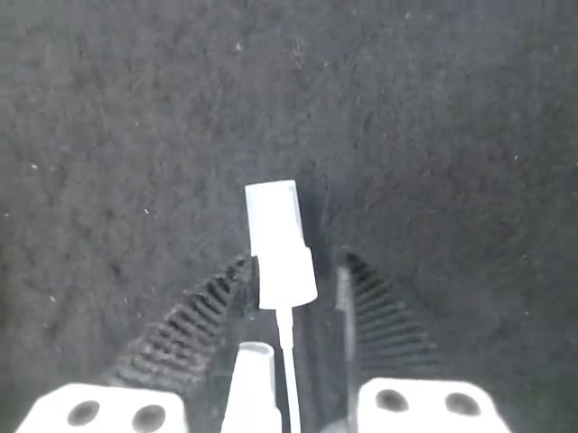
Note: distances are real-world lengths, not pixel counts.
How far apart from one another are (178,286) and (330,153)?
79 millimetres

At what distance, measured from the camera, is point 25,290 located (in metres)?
0.170

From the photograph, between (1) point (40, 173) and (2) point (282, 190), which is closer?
(2) point (282, 190)

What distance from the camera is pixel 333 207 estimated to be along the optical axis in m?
0.153

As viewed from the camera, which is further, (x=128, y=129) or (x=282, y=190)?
(x=128, y=129)

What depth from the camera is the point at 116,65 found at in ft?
0.517

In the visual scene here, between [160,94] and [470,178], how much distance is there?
0.391 feet

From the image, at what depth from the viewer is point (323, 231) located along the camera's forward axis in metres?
0.155

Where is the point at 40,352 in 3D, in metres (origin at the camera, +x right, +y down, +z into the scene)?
(-0.102, 0.059, 0.171)

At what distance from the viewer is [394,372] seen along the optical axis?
0.284 ft

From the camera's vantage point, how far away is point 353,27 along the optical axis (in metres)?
0.147

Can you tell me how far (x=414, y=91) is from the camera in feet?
0.482

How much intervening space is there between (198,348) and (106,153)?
0.101 m

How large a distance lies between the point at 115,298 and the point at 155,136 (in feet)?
0.220

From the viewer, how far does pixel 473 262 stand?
15.0cm

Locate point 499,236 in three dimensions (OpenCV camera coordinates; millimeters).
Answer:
(78, 9, 148)

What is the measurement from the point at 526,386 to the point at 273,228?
0.113m

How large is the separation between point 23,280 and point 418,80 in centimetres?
17.4

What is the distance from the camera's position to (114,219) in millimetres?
163

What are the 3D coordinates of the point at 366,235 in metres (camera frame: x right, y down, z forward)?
(0.031, 0.009, 0.153)
